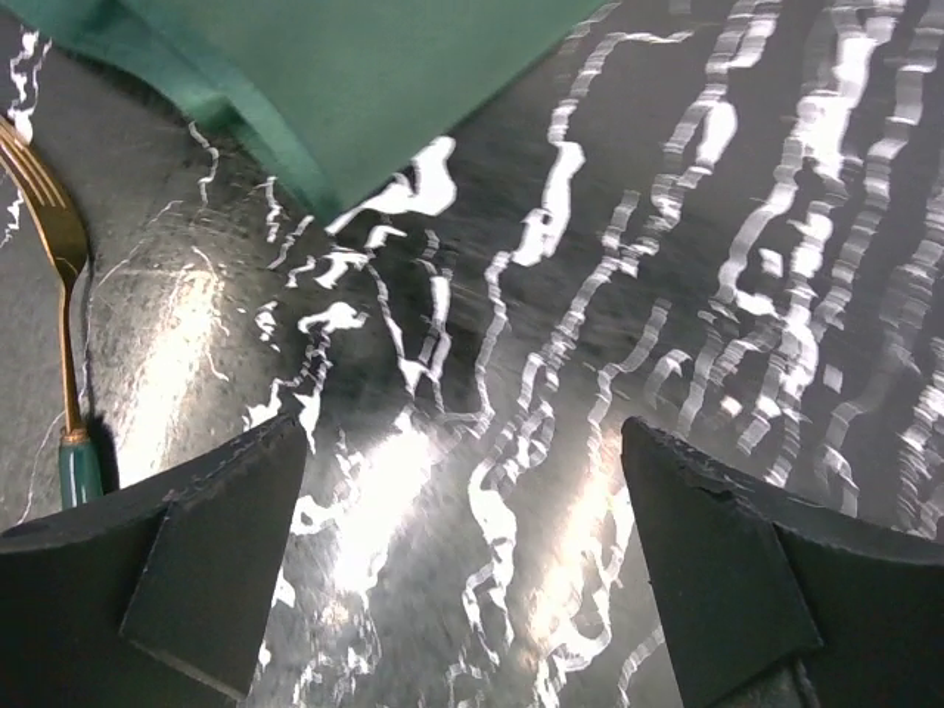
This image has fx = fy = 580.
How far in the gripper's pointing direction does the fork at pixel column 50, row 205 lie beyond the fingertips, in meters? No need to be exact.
~0.07 m

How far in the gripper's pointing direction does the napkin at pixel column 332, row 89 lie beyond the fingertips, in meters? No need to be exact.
~0.12 m

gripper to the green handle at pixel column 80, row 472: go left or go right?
Left

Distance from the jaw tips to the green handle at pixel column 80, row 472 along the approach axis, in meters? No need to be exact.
~0.01 m

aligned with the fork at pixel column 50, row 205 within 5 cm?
No

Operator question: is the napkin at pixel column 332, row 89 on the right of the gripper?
No

